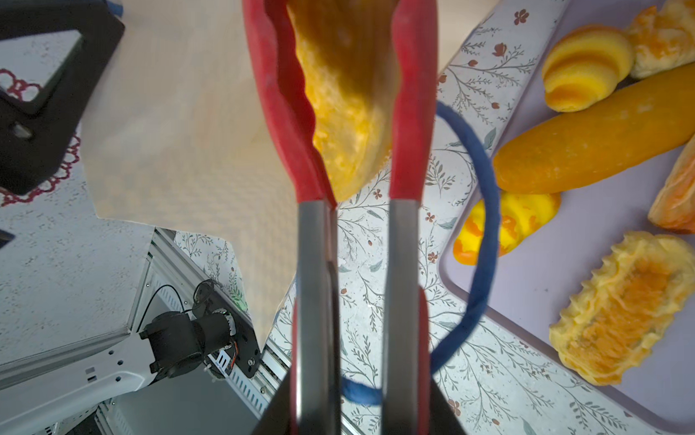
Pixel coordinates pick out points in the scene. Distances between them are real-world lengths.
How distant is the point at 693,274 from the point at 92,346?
3.405 feet

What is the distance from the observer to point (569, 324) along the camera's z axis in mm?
267

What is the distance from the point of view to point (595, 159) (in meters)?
0.248

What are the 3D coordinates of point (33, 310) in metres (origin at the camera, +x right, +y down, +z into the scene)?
(-0.617, 0.170, 0.590)

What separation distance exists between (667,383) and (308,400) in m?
0.390

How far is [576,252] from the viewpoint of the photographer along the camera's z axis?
29.6 cm

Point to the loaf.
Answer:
[347,101]

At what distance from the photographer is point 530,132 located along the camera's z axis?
275 mm

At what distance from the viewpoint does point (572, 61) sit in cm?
24.7

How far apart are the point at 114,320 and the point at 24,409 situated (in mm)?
476

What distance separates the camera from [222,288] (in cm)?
58.4

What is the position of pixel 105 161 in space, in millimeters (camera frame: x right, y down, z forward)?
(-141, -31, 169)

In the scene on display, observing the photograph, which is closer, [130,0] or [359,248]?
[130,0]

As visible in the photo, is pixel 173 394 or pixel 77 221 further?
pixel 173 394

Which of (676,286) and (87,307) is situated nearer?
(676,286)

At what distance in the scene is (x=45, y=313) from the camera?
609 millimetres

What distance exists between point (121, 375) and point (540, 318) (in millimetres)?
521

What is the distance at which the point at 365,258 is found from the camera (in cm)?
42.5
